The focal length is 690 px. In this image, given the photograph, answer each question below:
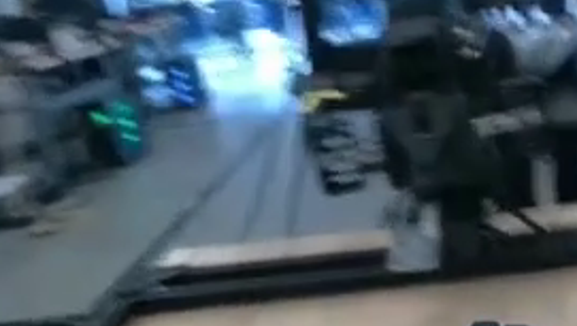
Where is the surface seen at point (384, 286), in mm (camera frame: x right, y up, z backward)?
(99, -128, -707)

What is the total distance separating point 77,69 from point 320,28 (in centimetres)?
398.9

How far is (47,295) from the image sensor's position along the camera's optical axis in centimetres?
315.2

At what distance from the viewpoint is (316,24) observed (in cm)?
115.9

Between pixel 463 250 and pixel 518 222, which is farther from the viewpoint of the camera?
pixel 518 222

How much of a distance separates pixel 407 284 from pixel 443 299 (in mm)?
55

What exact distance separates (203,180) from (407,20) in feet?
12.636

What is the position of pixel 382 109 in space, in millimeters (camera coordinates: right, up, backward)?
(71, 40, -521)

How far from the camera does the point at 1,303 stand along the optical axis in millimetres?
3150

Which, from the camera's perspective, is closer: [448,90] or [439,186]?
[448,90]

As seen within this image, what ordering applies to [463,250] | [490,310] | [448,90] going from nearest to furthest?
1. [448,90]
2. [490,310]
3. [463,250]

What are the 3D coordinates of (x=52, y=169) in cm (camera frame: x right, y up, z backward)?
(-137.5, -5.9, -458.0)

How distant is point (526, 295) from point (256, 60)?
16.084 ft

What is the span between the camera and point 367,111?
530 mm

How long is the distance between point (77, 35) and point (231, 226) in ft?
7.252

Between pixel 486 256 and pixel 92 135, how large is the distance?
445.8 centimetres

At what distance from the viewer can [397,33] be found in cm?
52.7

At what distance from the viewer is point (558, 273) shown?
0.650 meters

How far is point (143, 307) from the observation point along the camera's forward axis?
2.518 ft

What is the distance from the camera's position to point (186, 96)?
544.9 centimetres

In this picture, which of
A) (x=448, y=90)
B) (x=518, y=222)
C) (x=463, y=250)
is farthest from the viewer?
(x=518, y=222)

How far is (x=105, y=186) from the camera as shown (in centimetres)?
466.4
